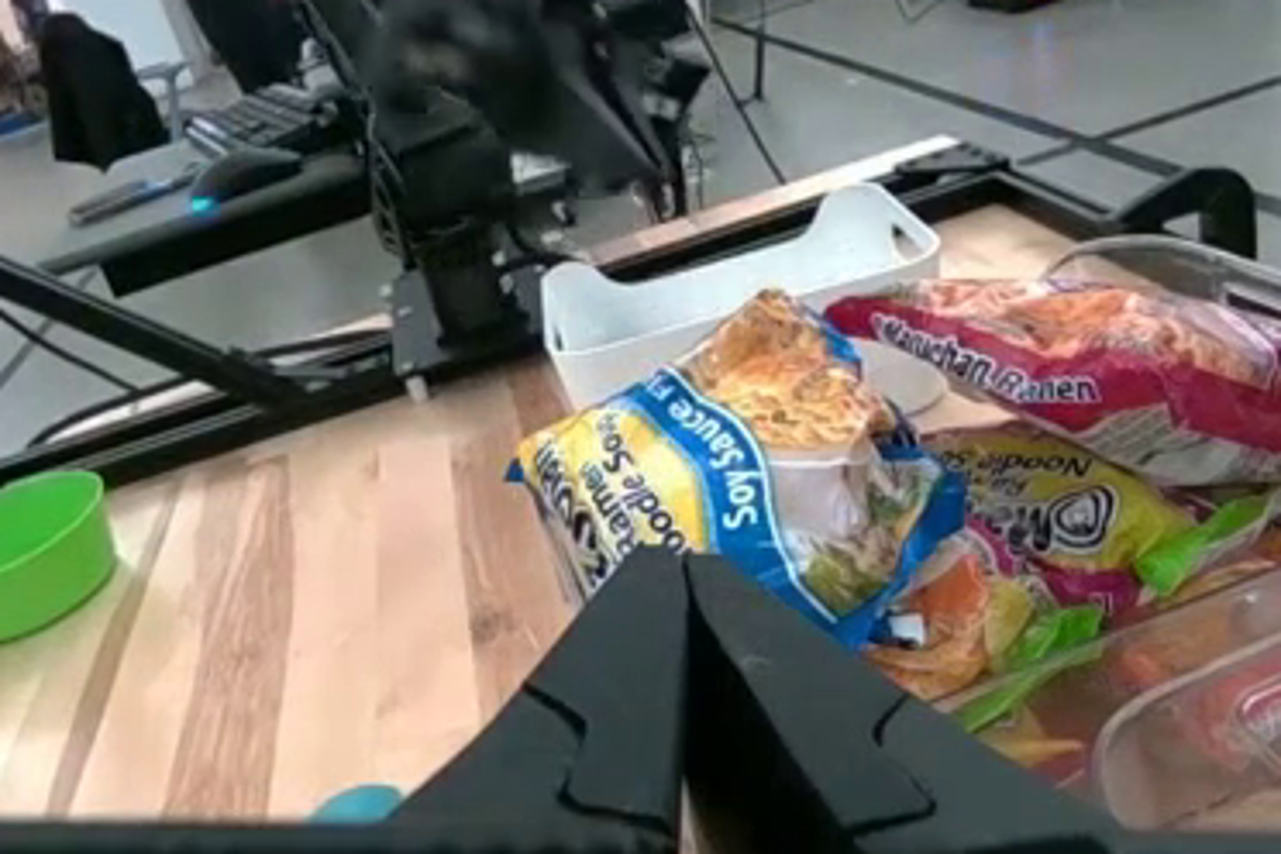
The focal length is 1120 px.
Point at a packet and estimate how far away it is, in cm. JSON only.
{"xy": [1210, 397], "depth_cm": 28.0}
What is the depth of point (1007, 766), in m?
0.064
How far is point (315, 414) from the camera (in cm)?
75.7
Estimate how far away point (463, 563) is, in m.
0.553
